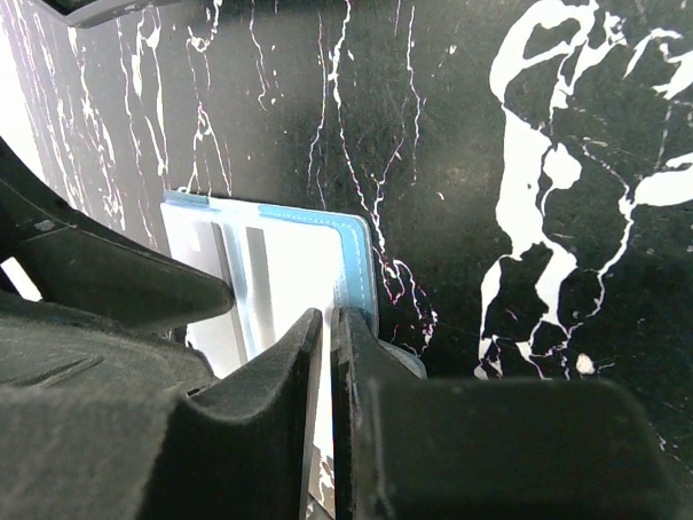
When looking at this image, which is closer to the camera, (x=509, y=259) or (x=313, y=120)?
(x=509, y=259)

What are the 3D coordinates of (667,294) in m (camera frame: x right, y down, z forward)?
(0.059, 0.006, 0.082)

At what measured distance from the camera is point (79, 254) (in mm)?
182

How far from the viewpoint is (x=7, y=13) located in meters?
0.418

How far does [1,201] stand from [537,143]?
7.43 inches

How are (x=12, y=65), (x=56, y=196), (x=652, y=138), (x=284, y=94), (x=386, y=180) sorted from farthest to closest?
(x=12, y=65), (x=56, y=196), (x=284, y=94), (x=386, y=180), (x=652, y=138)

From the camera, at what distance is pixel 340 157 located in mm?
137

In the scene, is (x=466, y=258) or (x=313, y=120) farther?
(x=313, y=120)

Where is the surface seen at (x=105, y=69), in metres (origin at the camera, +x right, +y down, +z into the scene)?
(-0.144, -0.114, 0.270)

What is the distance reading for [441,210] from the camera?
0.377ft

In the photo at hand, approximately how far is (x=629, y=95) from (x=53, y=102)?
449 mm

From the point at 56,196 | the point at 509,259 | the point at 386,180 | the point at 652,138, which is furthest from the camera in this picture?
the point at 56,196

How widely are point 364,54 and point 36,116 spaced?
48.1 centimetres

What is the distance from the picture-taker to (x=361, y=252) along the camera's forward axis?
14.1cm

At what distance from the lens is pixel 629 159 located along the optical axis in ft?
0.264

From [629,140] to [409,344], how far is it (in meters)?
0.082

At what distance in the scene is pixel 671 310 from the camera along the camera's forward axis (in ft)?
0.269

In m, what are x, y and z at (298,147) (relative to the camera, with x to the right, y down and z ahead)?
(-0.016, -0.038, 0.151)

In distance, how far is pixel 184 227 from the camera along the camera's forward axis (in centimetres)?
22.8

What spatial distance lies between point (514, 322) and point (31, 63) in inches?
18.91

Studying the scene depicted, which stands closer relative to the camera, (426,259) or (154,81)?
(426,259)

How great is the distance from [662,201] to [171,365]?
5.50 inches

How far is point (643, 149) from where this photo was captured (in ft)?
0.257
